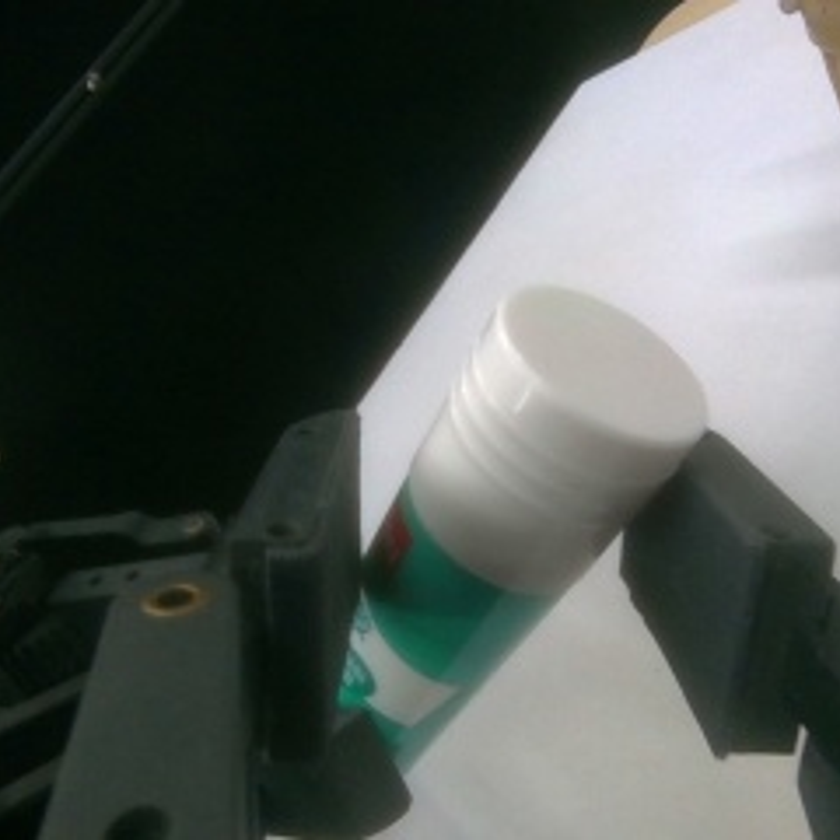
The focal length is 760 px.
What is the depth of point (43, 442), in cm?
108.8
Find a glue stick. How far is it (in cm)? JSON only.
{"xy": [568, 428], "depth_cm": 8.2}
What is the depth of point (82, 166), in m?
1.060
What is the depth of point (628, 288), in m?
0.332
